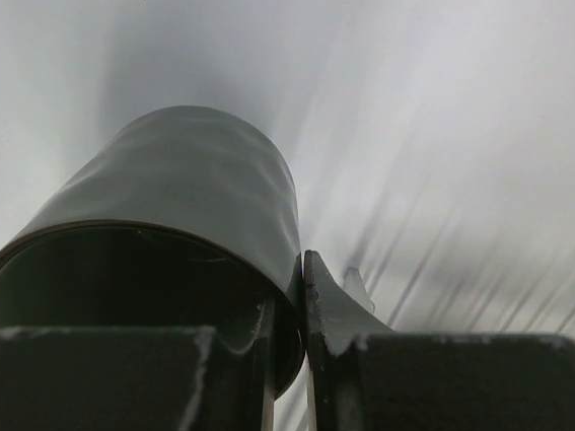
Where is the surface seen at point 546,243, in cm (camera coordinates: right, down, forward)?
(15.8, 1.7, 23.7)

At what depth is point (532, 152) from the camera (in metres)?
0.208

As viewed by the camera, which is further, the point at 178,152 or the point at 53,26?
the point at 53,26

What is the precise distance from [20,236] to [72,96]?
0.120 m

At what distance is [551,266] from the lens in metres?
0.245

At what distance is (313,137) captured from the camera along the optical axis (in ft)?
0.660

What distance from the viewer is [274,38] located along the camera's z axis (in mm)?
179

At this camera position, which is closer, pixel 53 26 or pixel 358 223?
pixel 53 26

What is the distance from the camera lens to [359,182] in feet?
0.701

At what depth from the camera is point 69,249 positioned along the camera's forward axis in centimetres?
13.5

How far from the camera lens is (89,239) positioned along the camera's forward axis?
144 mm

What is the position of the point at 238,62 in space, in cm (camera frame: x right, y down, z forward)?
(-2.3, -7.1, 18.3)

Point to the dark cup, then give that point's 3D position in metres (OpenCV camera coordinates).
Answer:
[192, 189], at (-0.025, -0.007, 0.105)

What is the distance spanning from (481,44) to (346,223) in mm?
112

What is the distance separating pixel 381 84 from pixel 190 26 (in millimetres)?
92

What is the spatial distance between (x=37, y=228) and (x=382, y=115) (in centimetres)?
15.8

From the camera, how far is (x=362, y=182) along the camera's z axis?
214 millimetres

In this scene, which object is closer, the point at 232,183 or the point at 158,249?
the point at 232,183
